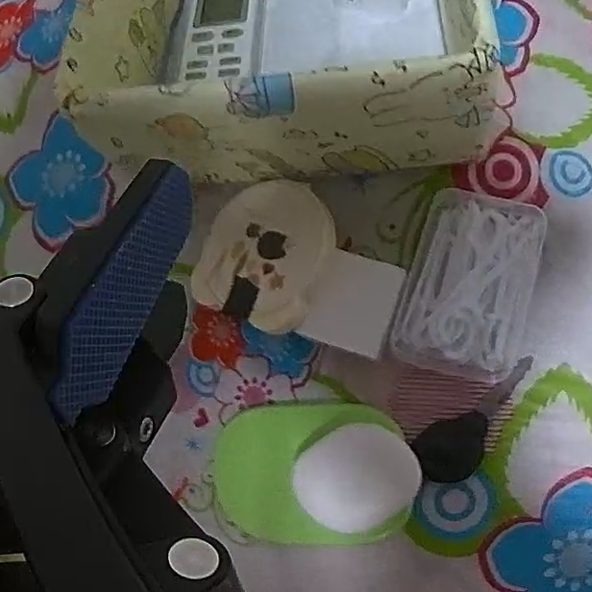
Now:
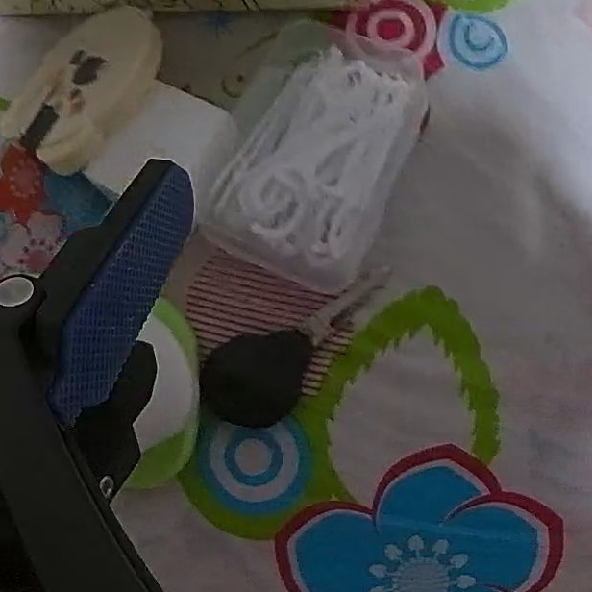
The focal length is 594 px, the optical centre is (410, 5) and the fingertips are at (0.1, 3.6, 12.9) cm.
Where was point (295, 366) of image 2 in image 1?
[477, 435]
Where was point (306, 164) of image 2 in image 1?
[471, 300]
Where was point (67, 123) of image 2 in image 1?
[272, 295]
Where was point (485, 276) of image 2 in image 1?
out of view
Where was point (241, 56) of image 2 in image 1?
[388, 207]
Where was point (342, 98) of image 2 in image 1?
[487, 245]
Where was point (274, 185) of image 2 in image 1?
[452, 320]
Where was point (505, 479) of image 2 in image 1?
out of view
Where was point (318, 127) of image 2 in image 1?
[475, 271]
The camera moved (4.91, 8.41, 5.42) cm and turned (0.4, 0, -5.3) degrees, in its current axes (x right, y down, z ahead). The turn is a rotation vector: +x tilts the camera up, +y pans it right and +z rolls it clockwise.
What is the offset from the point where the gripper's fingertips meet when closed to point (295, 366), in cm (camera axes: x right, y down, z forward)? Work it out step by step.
Same point in image 1: (477, 435)
Lens distortion: too large to triangulate
Depth by eye ≈ 16.0 cm
Right of the camera ≈ -3.6 cm
Down from the camera ≈ 11.4 cm
Offset = (right, down, depth) − fingertips = (-3.6, 11.4, 16.0) − (0.1, 3.6, 12.9) = (-3.7, 7.8, 3.1) cm
Between the fingers? no
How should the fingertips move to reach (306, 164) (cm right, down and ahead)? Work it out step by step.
Same point in image 1: (471, 300)
Lens distortion: too large to triangulate
Depth by eye ≈ 18.7 cm
Right of the camera ≈ -3.4 cm
Down from the camera ≈ 5.2 cm
Offset = (right, down, depth) − fingertips = (-3.4, 5.2, 18.7) − (0.1, 3.6, 12.9) = (-3.5, 1.6, 5.8) cm
Between the fingers? no
